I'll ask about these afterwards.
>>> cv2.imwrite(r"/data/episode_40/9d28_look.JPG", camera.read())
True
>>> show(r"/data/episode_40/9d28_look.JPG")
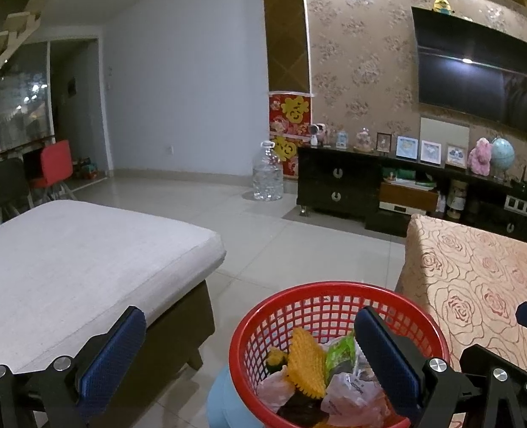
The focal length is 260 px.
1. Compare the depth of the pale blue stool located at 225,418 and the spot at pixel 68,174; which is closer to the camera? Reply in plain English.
The pale blue stool located at 225,418, I think.
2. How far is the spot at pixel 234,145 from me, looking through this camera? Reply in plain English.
The camera is 2.23 m from the spot at pixel 234,145.
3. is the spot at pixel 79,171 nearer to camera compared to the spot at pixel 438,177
no
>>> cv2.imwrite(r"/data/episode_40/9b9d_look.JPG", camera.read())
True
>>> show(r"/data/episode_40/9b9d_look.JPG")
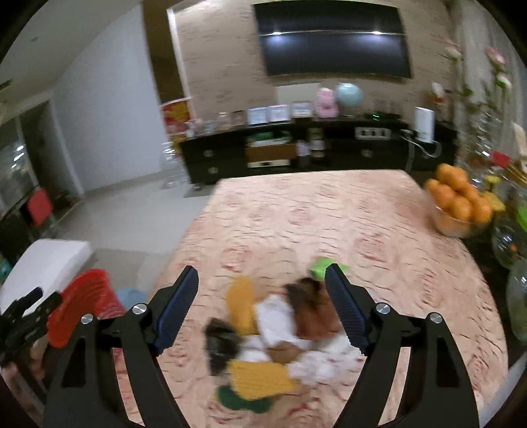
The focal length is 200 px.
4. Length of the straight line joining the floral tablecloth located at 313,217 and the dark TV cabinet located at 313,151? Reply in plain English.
Best guess: 1.18 m.
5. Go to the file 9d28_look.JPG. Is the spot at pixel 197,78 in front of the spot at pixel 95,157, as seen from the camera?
yes
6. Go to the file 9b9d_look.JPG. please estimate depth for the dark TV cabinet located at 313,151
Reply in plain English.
Roughly 1.47 m.
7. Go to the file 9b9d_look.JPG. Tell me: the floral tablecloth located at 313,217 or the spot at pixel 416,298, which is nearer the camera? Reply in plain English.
Closer: the spot at pixel 416,298
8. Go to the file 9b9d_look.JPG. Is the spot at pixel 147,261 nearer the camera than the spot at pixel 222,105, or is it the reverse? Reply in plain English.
I'd say the spot at pixel 147,261.
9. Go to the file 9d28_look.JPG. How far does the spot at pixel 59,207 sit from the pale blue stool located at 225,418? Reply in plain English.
Straight line: 0.80 m.
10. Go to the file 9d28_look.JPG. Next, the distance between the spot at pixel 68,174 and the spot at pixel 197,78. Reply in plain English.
About 1.44 m, straight-line.
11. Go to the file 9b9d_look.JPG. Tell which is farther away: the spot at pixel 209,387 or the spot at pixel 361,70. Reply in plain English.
I'd go with the spot at pixel 361,70.
